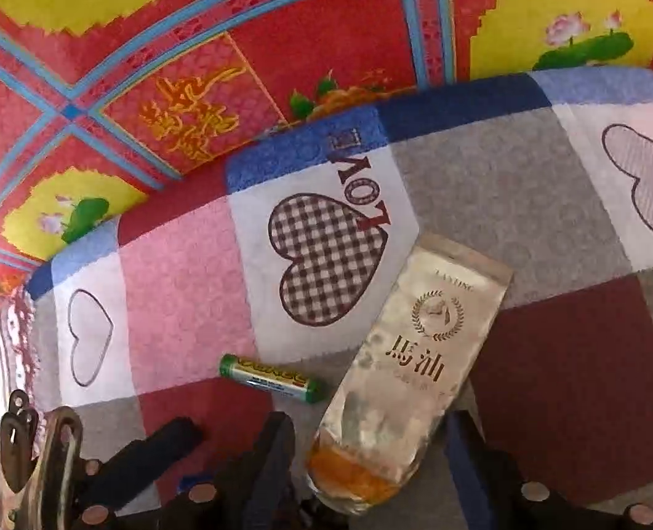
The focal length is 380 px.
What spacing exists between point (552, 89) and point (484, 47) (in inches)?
1.44

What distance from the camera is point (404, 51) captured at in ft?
0.476

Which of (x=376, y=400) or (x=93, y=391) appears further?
(x=93, y=391)

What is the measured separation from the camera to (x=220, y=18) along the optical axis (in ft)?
0.380

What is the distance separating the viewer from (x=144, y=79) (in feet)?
0.432

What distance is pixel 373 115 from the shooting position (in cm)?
16.2

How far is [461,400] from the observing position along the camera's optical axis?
118 mm

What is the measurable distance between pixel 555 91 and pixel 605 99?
2.6 centimetres

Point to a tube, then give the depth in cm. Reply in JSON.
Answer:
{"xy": [413, 364], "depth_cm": 11.9}

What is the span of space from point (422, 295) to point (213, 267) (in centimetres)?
9.4

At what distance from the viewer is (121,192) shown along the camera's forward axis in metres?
0.193

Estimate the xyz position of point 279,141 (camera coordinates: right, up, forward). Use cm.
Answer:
(-2.3, 6.0, 17.5)

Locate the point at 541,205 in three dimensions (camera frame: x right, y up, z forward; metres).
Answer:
(0.081, 0.026, 0.128)

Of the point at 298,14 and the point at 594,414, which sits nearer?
the point at 594,414

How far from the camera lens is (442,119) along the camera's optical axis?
0.152 m

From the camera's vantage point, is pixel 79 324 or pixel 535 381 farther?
pixel 79 324

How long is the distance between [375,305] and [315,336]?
1.02 inches

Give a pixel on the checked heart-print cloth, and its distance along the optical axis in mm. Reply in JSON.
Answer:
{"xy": [554, 205], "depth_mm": 127}

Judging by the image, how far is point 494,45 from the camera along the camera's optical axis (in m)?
0.140
